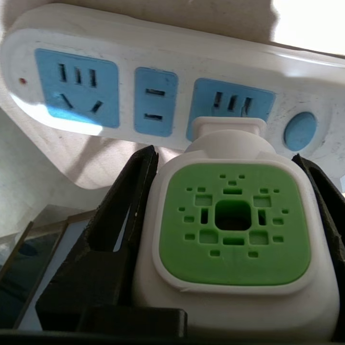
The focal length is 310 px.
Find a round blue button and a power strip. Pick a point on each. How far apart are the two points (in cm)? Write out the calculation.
Round blue button: at (300, 130), depth ≈ 15.1 cm
Power strip: at (186, 43), depth ≈ 13.7 cm
Difference in the image plane ≈ 6.6 cm
Depth difference = 15.1 − 13.7 = 1.4 cm
Distance = √(difference in the image plane² + depth difference²) = √(6.6² + 1.4²) = 6.7 cm
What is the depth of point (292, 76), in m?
0.137
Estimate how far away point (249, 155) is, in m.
0.101
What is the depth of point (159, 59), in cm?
13.5
